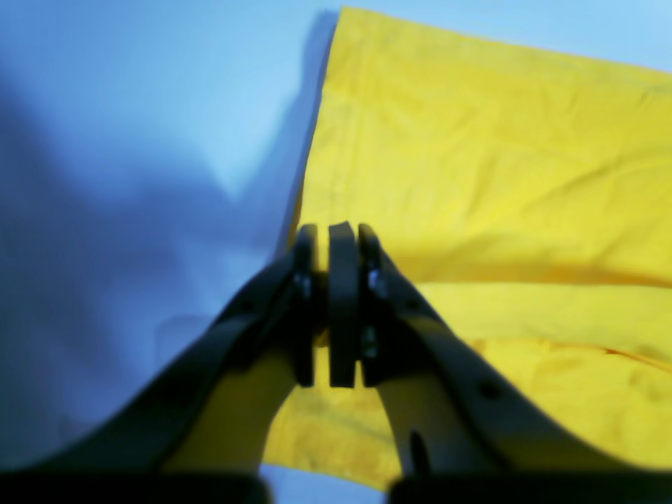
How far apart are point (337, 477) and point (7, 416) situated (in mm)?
200

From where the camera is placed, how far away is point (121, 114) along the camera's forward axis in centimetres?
21.1

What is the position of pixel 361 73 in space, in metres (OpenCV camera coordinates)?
(0.013, -0.091, 0.195)

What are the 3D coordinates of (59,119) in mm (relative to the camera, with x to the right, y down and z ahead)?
(-158, -76, 215)

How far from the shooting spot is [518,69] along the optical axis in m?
0.186

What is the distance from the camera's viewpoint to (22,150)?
21.8cm

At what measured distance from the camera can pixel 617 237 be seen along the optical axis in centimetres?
18.5

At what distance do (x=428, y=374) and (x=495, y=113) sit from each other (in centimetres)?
16.1

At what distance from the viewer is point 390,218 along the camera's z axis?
194 mm

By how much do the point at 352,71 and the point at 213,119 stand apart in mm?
78

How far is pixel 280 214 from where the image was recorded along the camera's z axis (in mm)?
200

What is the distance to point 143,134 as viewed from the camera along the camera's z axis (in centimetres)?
20.9

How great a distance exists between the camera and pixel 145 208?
21.0 centimetres

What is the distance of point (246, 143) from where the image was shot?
20.3 centimetres

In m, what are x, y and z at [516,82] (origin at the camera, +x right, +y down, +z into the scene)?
(0.088, -0.083, 0.187)

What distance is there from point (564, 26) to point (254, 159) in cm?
16.5

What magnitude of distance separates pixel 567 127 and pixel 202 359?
7.74 inches

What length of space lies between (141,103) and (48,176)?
0.229ft
